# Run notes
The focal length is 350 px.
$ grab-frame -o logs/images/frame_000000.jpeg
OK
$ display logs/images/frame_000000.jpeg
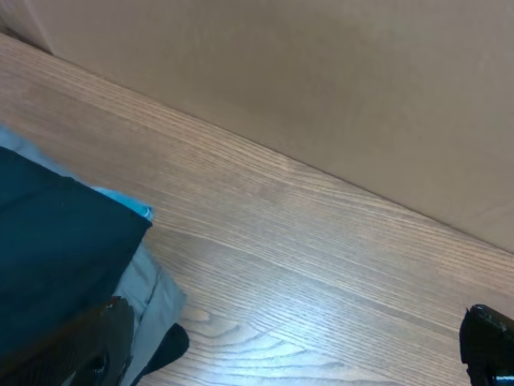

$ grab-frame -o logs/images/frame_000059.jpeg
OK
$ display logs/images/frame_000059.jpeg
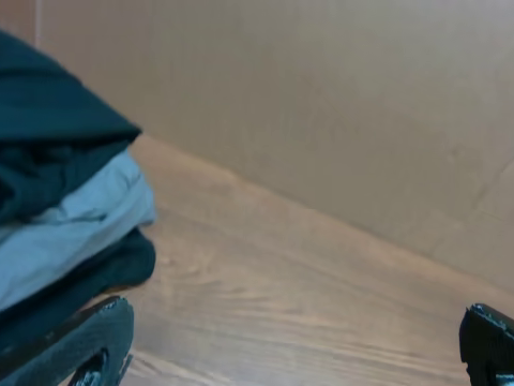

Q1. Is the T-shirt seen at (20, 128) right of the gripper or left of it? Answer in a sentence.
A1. Relative to my fingers, the T-shirt seen at (20, 128) is on my left.

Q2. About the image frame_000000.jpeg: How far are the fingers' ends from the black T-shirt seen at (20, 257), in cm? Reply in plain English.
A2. Distance from the fingertips to the black T-shirt seen at (20, 257): 29.0 centimetres.

